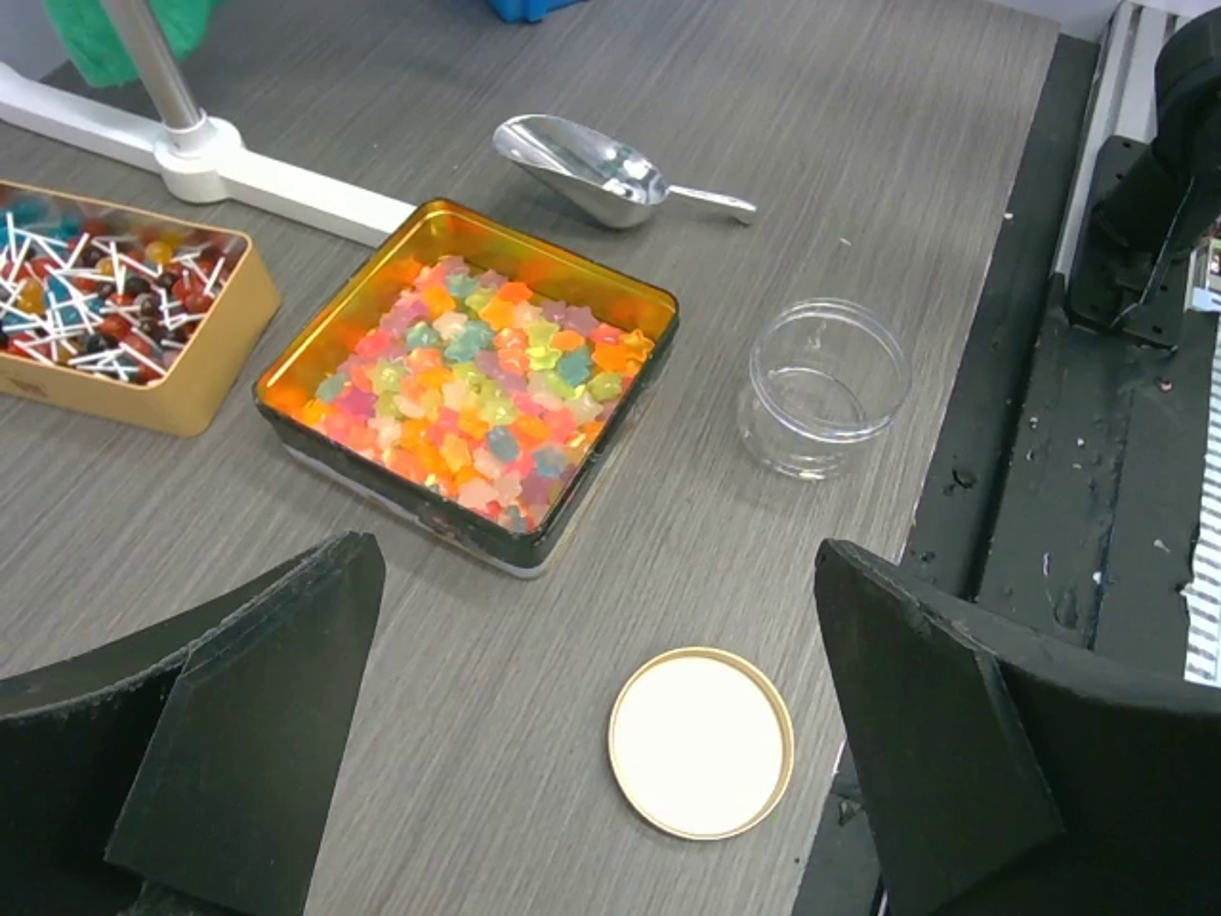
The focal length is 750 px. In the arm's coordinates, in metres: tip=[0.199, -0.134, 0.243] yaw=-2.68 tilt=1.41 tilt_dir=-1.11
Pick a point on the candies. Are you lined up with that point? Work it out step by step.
Candies: pixel (105, 287)
Going straight down, the gripper lands at: (597, 751)
Gap right in the image ≈ -0.297 m
Gap up in the image ≈ 0.262 m
Image right, in the arm's axes = (cos(yaw), sin(yaw)) = (cos(-2.68), sin(-2.68)) = (-0.895, -0.445)
Image up, in the arm's axes = (-sin(yaw), cos(yaw)) = (0.445, -0.895)
Move = gap right × image right + gap up × image up = -0.297 × (-0.895, -0.445) + 0.262 × (0.445, -0.895) = (0.382, -0.102) m
Target = tip + move = (0.199, -0.134) + (0.382, -0.102) = (0.581, -0.236) m
Distance to move = √(0.382² + (-0.102)²) = 0.395 m
Lined up (within 0.02 m)? 0.395 ≥ 0.02, so no
